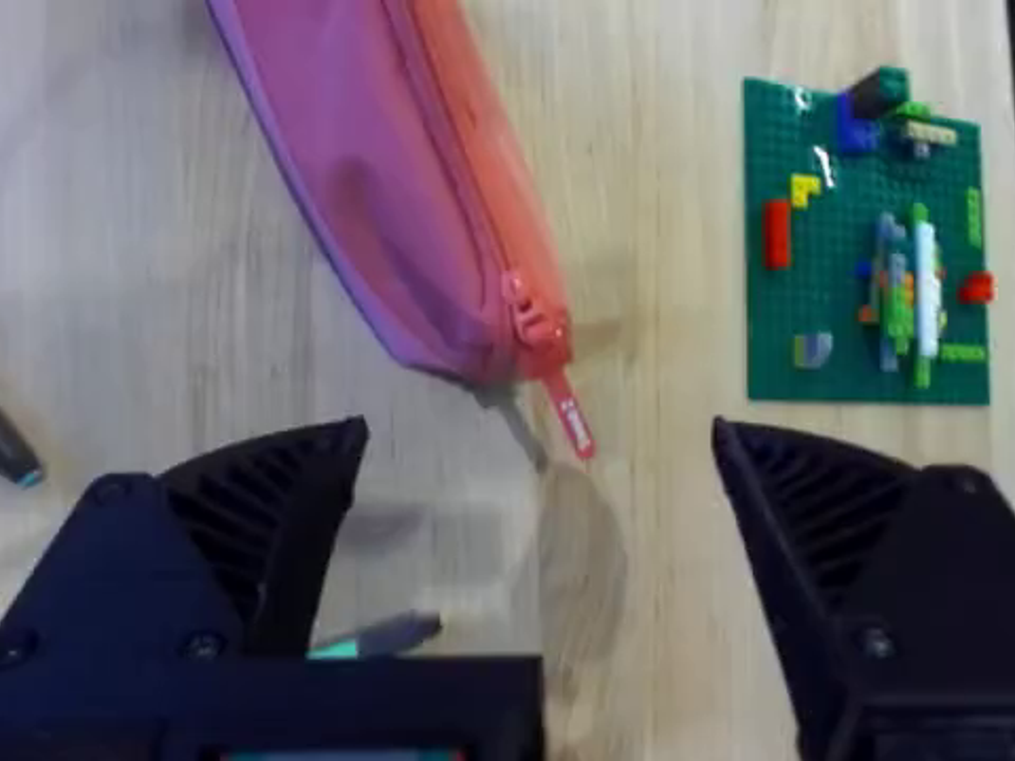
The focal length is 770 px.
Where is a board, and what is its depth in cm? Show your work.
Location: (863, 242)
Edge pixels: (866, 77), (872, 402)
Size in the image = √((872 − 866)² + (402 − 77)²) = 325 px
Actual size ≈ 16.4 cm
Distance from the camera = focal length × actual size / size in the image = 770 × 16.4 / 325 = 38.9 cm
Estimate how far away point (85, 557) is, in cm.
12.5
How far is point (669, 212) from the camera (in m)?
0.369
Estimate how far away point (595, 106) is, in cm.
35.9
